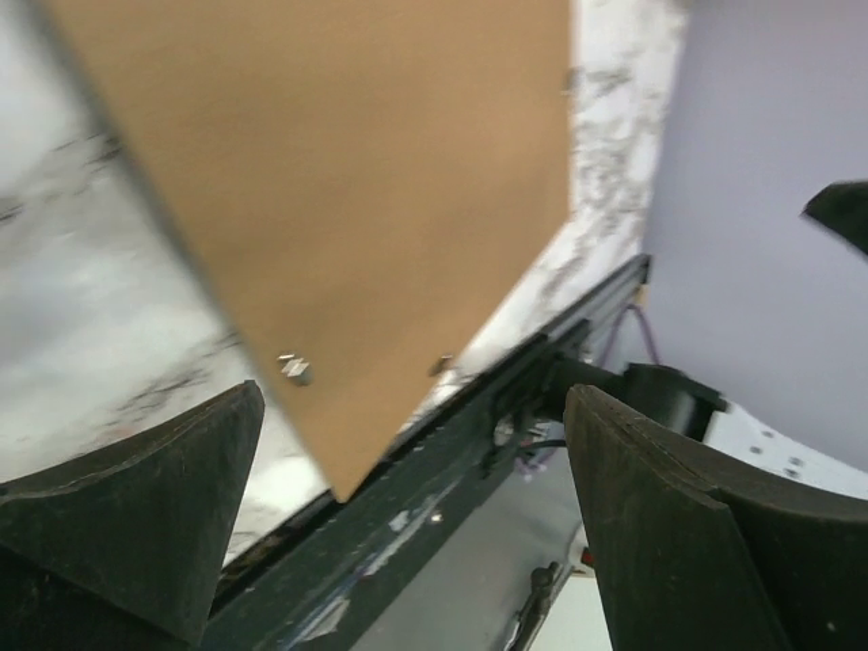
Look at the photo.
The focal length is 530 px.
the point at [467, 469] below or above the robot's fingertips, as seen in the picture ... below
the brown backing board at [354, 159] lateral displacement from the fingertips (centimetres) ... left by 3.0
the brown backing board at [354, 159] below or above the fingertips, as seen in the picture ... above
